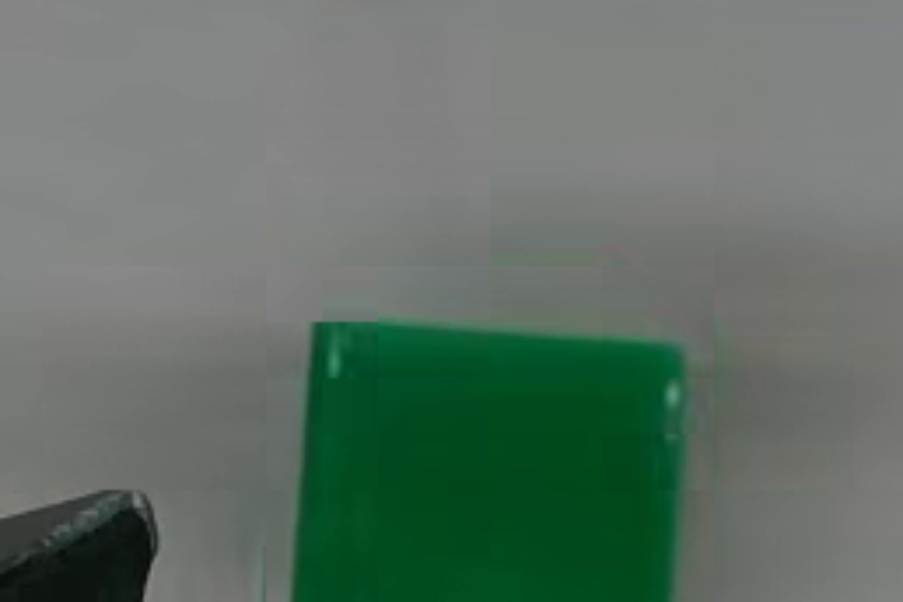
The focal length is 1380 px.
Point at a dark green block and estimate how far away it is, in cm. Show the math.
Pixel: (495, 477)
Opposite edges: (303, 508), (673, 534)
Apparent span = sqrt((673 - 303)^2 + (534 - 508)^2) = 371 px
True span: about 2.8 cm
Distance = focal length * true span / apparent span = 1380 * 2.8 / 371 = 10.4 cm
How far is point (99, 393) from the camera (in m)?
0.122
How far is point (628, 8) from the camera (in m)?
0.122
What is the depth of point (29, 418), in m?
0.122
